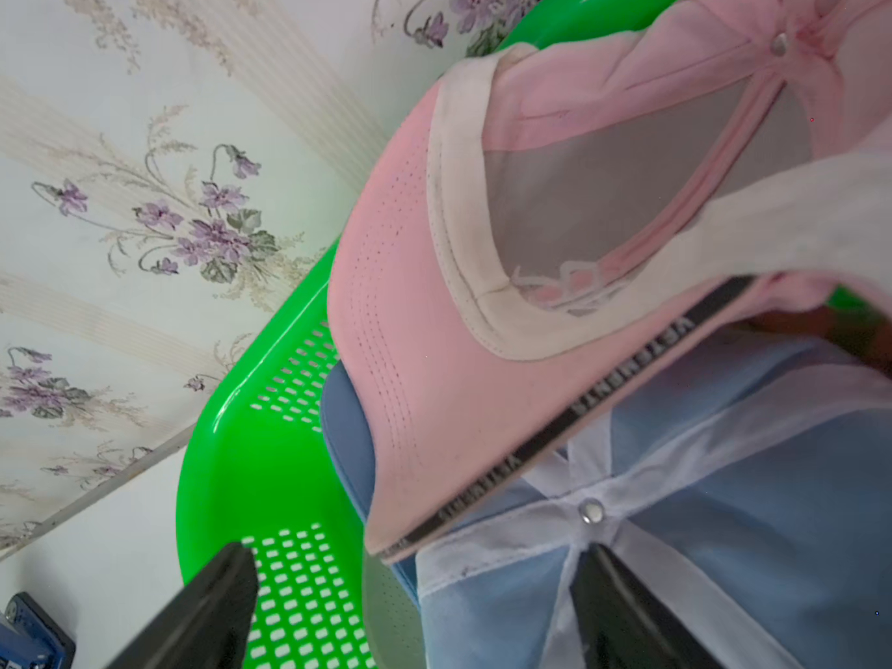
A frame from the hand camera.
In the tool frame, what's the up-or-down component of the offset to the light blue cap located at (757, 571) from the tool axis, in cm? down 1.3cm
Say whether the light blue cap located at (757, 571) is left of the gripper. no
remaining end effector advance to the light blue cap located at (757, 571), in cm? 0.8cm
